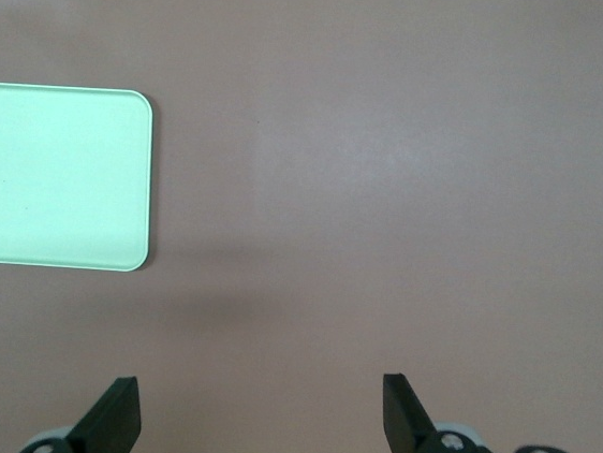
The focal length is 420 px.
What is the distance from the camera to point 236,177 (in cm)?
61.1

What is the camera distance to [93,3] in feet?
1.932

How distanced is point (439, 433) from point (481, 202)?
1.838 ft

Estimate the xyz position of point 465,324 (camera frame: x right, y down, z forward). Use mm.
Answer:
(246, 148, 630)

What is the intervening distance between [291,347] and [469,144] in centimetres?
39.9

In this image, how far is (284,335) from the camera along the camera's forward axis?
630 mm

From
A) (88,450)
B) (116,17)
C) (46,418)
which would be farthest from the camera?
(46,418)

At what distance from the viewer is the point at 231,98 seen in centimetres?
60.1

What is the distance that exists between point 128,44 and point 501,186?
58.2cm

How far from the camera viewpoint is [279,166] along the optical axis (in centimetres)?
61.0

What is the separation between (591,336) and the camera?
2.073ft

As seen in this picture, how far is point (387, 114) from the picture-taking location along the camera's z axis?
604 mm

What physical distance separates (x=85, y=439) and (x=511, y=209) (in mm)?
630

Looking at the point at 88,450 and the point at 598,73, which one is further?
the point at 598,73

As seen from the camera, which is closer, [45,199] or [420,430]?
[420,430]

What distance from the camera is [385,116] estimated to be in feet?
1.983

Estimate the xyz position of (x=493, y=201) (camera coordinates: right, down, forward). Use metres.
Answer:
(0.280, -0.037, 0.615)

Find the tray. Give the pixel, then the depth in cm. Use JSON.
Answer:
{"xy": [40, 176], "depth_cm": 60.5}
